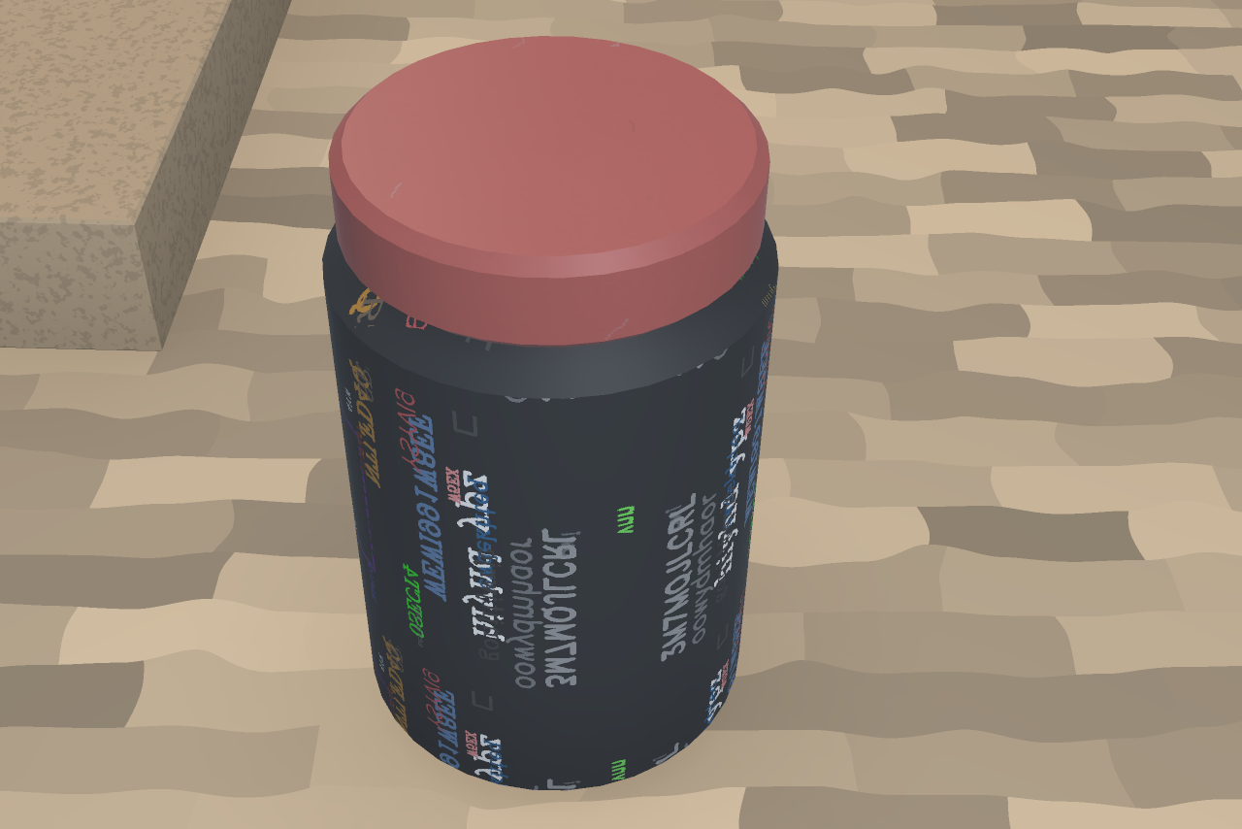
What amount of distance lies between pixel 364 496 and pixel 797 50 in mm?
279

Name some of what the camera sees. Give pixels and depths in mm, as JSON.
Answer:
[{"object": "jar", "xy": [551, 397], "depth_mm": 213}]

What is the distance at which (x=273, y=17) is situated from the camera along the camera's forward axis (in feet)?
1.548

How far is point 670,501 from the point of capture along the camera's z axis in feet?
0.764

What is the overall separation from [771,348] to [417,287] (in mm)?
174

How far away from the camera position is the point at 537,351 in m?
0.213

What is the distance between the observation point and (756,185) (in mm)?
219

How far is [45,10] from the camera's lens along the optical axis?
41.4 cm

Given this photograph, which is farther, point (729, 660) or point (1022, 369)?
point (1022, 369)

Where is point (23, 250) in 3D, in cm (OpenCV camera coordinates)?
(-13.1, -3.6, 34.8)

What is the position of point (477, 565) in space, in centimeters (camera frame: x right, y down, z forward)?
(-2.1, 2.2, 23.7)

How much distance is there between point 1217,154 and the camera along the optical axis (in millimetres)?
440

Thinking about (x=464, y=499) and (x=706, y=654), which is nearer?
(x=464, y=499)

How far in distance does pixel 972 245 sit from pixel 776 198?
53mm

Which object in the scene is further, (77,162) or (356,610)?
(77,162)

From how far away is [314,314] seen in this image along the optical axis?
379 millimetres

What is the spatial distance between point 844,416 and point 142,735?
0.163m

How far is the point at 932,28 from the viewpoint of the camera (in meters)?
0.493
